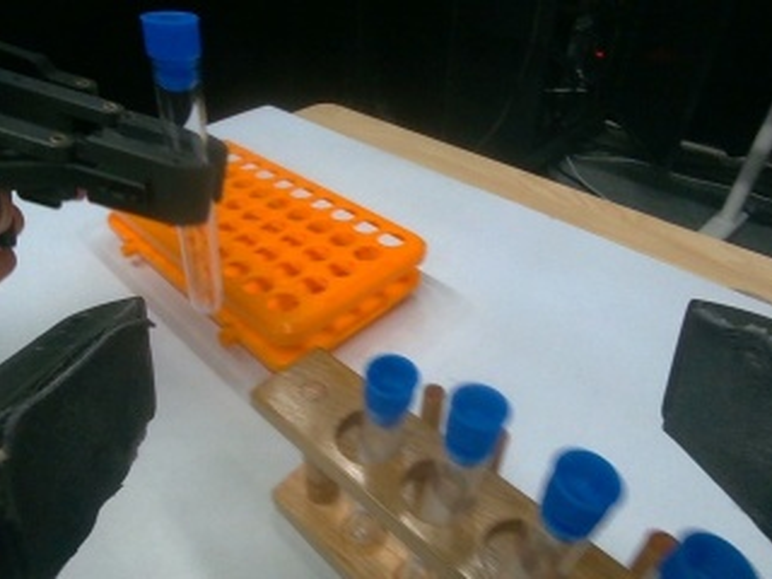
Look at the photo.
To set a cup at the far right of the pair in the image, next to which object should it go, the blue cap seen at <582, 486> or the test tube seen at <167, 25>?
The blue cap
If something is placed just right of the test tube in the picture, is it on the side of the test tube that faces the blue cap seen at <582, 486>?
Yes
If pixel rows were numbered from the bottom of the photo upward, which of the test tube or the blue cap seen at <582, 486> would sit on a higher-numbered row?
The test tube
Viewing this photo on a small screen that starts at the top and scrolls down, which of the blue cap seen at <582, 486> or the test tube comes into view last?
The blue cap
